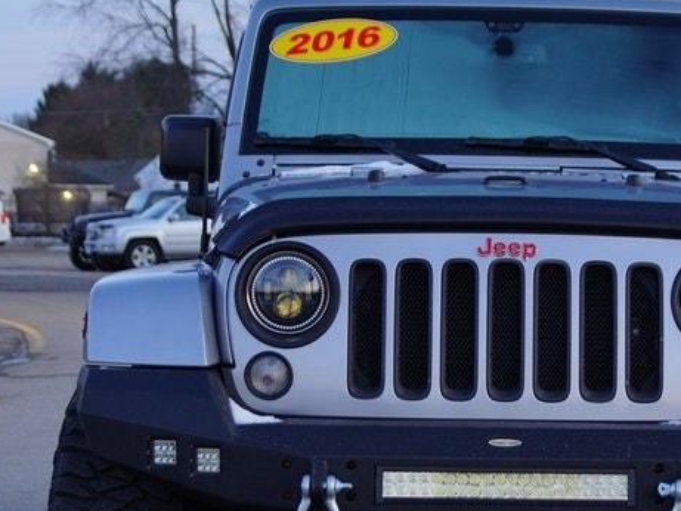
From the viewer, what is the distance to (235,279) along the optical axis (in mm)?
5106

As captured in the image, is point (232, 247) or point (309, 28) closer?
point (232, 247)

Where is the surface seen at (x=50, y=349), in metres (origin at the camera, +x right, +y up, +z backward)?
(-2.87, -0.94, -20.11)

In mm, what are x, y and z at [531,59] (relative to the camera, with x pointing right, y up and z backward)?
(626, 644, -6545)

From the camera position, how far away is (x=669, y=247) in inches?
195

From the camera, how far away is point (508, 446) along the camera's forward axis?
476 centimetres

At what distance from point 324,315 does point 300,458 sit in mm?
419

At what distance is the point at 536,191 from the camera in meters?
5.19

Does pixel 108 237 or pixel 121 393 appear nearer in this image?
pixel 121 393

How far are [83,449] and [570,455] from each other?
128 centimetres

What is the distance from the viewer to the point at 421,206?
5.02 m

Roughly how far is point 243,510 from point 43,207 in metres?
70.4

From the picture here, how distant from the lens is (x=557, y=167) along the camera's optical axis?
6.16 m

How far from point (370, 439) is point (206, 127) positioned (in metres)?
2.03

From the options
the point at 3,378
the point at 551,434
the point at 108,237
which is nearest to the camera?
the point at 551,434

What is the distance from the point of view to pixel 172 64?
6136 cm

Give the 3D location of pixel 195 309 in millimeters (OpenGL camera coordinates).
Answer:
(-362, -136, -5049)

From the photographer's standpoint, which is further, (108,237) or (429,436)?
(108,237)

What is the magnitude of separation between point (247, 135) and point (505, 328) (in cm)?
181

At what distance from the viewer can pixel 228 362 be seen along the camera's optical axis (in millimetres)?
5049

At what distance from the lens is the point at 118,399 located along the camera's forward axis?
495cm

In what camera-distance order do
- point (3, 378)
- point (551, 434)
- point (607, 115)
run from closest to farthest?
point (551, 434)
point (607, 115)
point (3, 378)

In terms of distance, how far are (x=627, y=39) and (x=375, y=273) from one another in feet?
6.26
